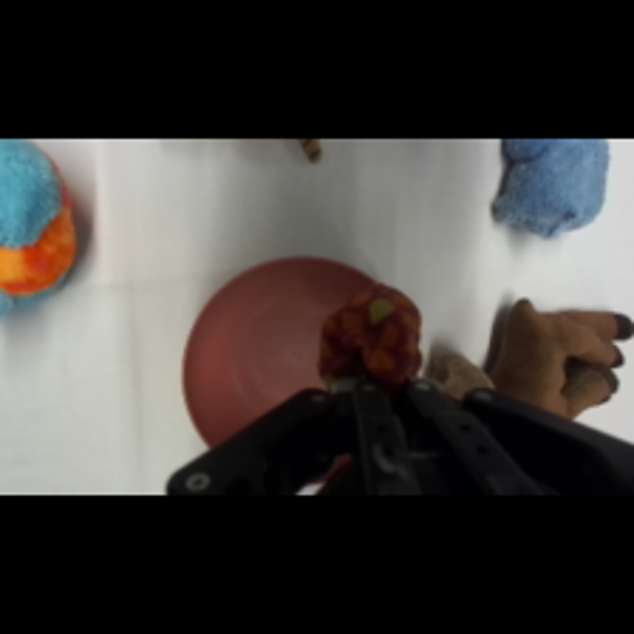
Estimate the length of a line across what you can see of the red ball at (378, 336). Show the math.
Actual span ≈ 4.2 cm
Edge pixels: (321, 336), (420, 336)
Span in the image = 420 - 321 = 99 px
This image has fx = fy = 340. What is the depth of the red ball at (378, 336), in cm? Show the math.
Depth = focal length * actual span / span in the image = 340 * 4.2 / 99 = 14.4 cm
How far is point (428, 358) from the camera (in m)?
0.329
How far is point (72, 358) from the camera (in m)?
0.291
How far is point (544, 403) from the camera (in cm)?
29.1
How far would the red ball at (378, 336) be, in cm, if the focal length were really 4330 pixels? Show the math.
Depth = focal length * actual span / span in the image = 4330 * 4.2 / 99 = 183.7 cm
